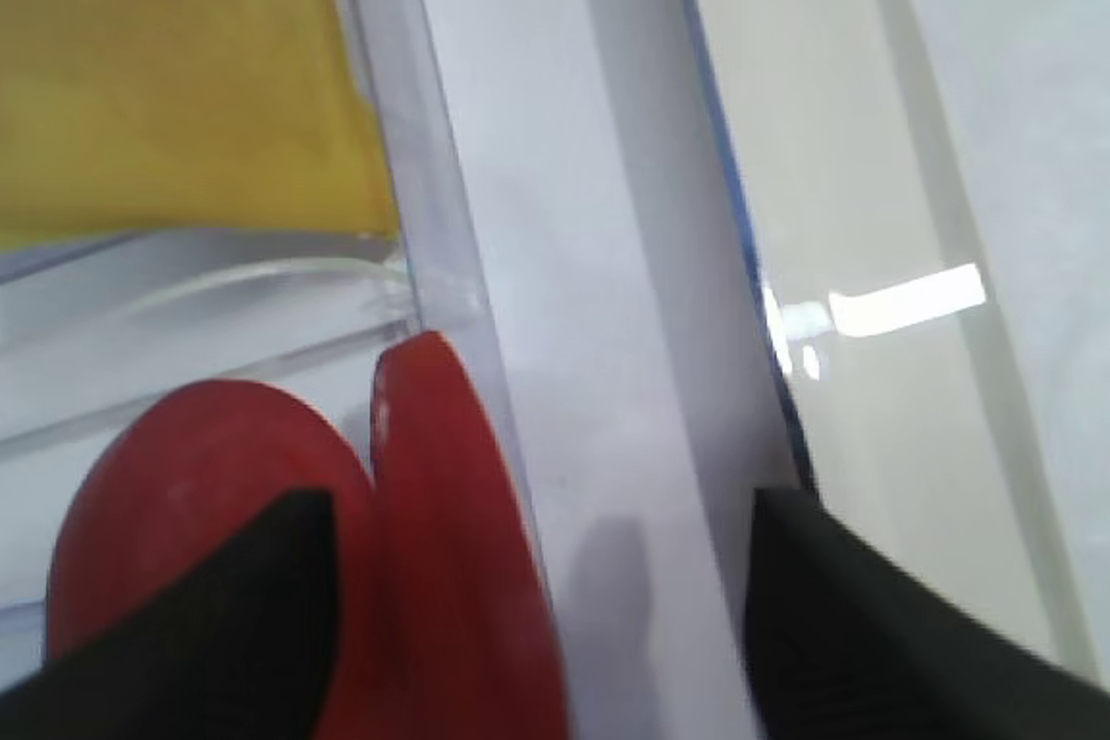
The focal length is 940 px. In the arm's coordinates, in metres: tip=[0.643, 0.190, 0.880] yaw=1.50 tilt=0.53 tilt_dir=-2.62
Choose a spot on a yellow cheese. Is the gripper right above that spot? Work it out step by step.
Yellow cheese: pixel (135, 76)
Spot straight below the gripper: (633, 507)
Offset right in the image ≈ -0.064 m
Offset up in the image ≈ 0.070 m
Image right, in the arm's axes = (cos(yaw), sin(yaw)) = (cos(1.50), sin(1.50)) = (0.071, 0.997)
Image up, in the arm's axes = (-sin(yaw), cos(yaw)) = (-0.997, 0.071)
Move = offset right × image right + offset up × image up = -0.064 × (0.071, 0.997) + 0.070 × (-0.997, 0.071) = (-0.074, -0.059) m
New position = tip + move = (0.643, 0.190) + (-0.074, -0.059) = (0.569, 0.131) m
Length of the move = √((-0.074)² + (-0.059)²) = 0.095 m
Lined up (within 0.02 m)? 0.095 ≥ 0.02, so no
